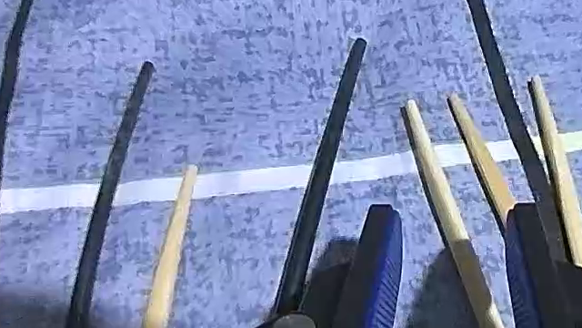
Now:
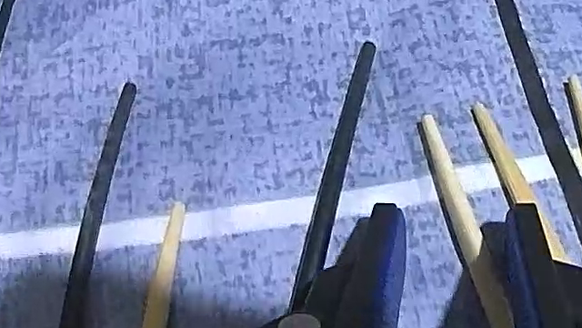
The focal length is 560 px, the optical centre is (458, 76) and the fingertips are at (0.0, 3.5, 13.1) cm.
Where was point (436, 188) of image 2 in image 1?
[416, 163]
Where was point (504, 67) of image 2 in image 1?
[476, 66]
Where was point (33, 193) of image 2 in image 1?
[55, 154]
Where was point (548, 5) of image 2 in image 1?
[516, 16]
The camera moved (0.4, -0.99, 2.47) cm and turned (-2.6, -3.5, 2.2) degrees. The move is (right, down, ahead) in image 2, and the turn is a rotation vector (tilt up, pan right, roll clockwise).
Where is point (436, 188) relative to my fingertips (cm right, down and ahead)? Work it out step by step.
Match in image 1: (416, 163)
Lens distortion: small
Without the rotation = (416, 163) rotated by (2.6, 3.5, -2.2) degrees = (453, 138)
Parallax in y = 138 - 188 = -50 px
Pixels from centre = 138 - 76 = 62 px
Depth = (focal length * move down - pixels from centre * move ahead) / parallax = (560 * (-0.99) - 62 * 2.47) / (-50) = (-554.4 - 153.14) / (-50) = -707.54 / (-50) = 14.2 cm
Right of the camera = (x - centre x) * depth / focal length = (436 - 458) * 14.2 / 560 = -0.6 cm
Down from the camera = (y - centre y) * depth / focal length = (188 - 76) * 14.2 / 560 = 2.8 cm
Offset = (right, down, depth) - fingertips = (-0.6, 2.8, 14.2) - (0.0, 3.5, 13.1) = (-0.6, -0.7, 1.1) cm
If I closed now, would that point be between the fingertips? maybe
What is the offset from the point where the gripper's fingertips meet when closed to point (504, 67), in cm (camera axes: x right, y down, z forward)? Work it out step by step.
Match in image 1: (476, 66)
Lens distortion: small
Without the rotation = (476, 66) rotated by (2.6, 3.5, -2.2) degrees = (510, 39)
Parallax in y = 39 - 67 = -28 px
Pixels from centre = 39 - 76 = -37 px
Depth = (focal length * move down - pixels from centre * move ahead) / parallax = (560 * (-0.99) - (-37) * 2.47) / (-28) = (-554.4 - (-91.39)) / (-28) = -463.01 / (-28) = 16.5 cm
Right of the camera = (x - centre x) * depth / focal length = (504 - 458) * 16.5 / 560 = 1.4 cm
Down from the camera = (y - centre y) * depth / focal length = (67 - 76) * 16.5 / 560 = -0.3 cm
Offset = (right, down, depth) - fingertips = (1.4, -0.3, 16.5) - (0.0, 3.5, 13.1) = (1.4, -3.8, 3.4) cm
If I closed now, would that point be between the fingertips? no
